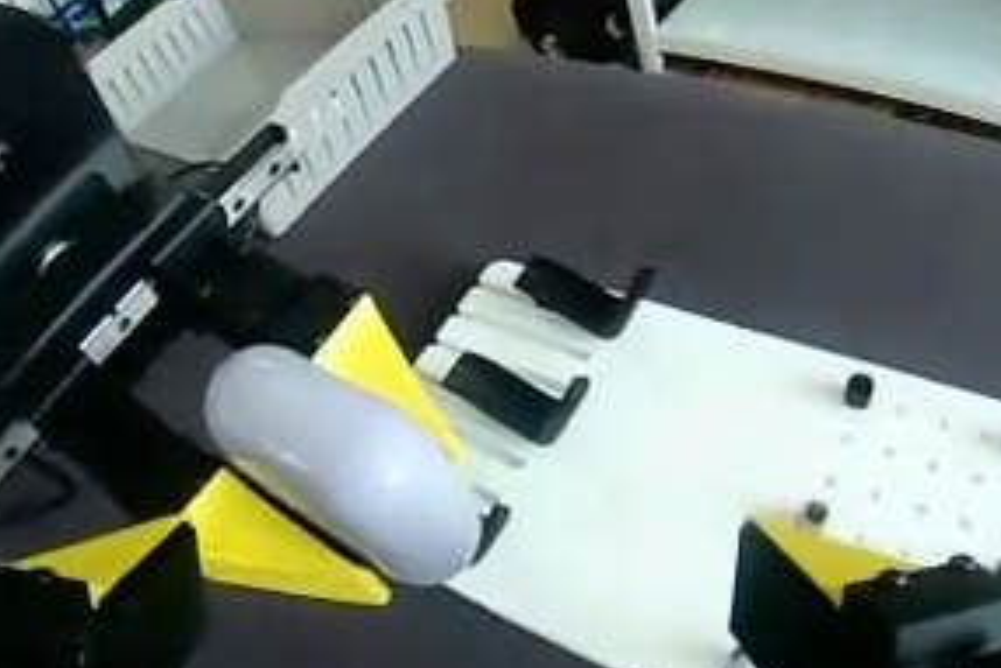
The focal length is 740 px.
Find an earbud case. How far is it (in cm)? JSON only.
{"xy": [341, 459], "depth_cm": 11.1}
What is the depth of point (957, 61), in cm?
128.0
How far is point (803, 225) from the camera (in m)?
0.359
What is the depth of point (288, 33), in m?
0.684
